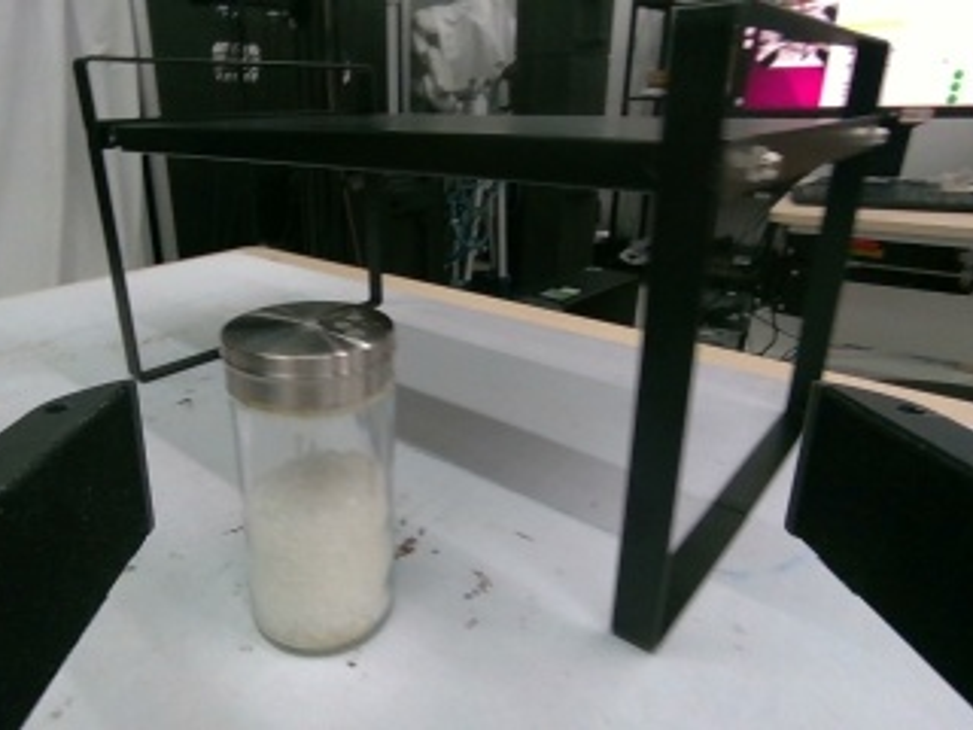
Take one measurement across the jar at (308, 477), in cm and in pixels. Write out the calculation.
Physical span: about 4.2 cm
Opposite edges: (242, 485), (390, 468)
Span in pixels = sqrt((390 - 242)^2 + (485 - 468)^2) = 149 px
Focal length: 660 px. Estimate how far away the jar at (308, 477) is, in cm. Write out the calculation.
Depth = focal length * physical span / span in pixels = 660 * 4.2 / 149 = 18.6 cm
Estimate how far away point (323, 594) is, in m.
0.195
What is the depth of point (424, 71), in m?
2.629
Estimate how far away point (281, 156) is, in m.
0.264
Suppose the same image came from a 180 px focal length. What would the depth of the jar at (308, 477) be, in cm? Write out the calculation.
Depth = focal length * physical span / span in pixels = 180 * 4.2 / 149 = 5.1 cm
